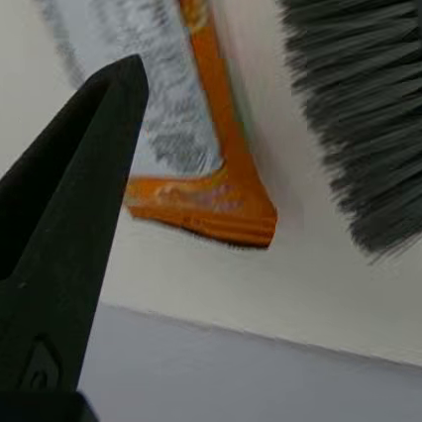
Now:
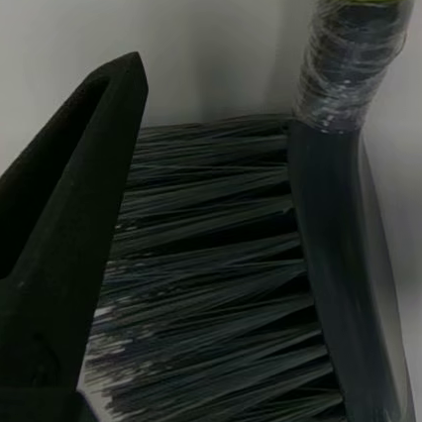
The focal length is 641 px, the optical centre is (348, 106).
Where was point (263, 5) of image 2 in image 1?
out of view
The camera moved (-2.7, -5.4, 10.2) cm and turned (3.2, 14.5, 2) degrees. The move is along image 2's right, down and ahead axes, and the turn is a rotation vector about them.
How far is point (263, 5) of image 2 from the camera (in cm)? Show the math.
Match in image 1: out of view, so can't triangulate
Depth ≈ 15.5 cm
